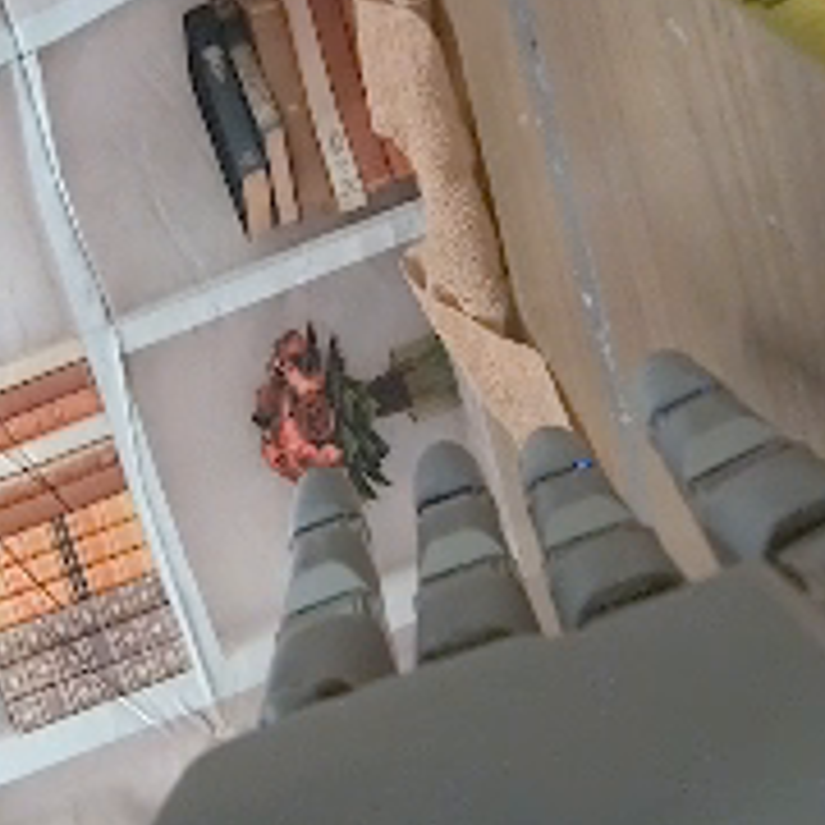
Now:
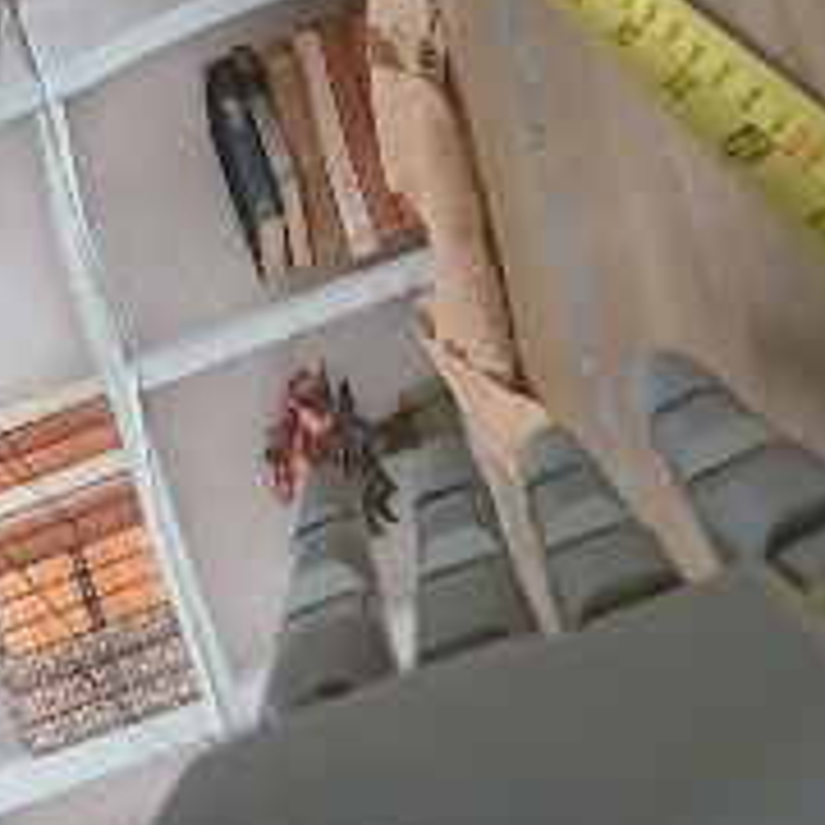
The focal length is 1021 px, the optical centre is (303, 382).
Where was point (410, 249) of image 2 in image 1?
[399, 203]
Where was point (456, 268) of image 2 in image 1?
[446, 209]
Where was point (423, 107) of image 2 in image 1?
[411, 42]
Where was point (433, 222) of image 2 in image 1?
[423, 164]
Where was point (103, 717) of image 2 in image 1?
[89, 691]
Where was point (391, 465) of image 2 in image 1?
[383, 426]
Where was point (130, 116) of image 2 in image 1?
[108, 68]
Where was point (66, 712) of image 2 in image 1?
[51, 687]
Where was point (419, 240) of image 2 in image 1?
[409, 191]
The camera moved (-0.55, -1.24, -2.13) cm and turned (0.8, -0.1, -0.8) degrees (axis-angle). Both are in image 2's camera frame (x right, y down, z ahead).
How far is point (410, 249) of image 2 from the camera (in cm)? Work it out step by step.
In image 1: (399, 203)
Lens distortion: small, but non-square pixels can throw off triangulation
Estimated depth: about 59.9 cm
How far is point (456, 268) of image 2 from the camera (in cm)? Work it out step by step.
In image 1: (446, 209)
Lens distortion: small, but non-square pixels can throw off triangulation
Estimated depth: about 43.0 cm
